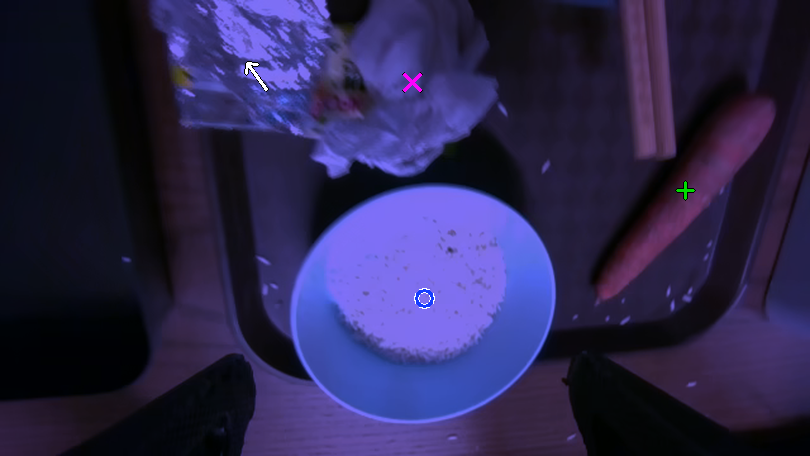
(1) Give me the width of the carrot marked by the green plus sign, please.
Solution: Around 0.023 m
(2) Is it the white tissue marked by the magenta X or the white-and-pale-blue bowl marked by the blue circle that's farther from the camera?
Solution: The white-and-pale-blue bowl
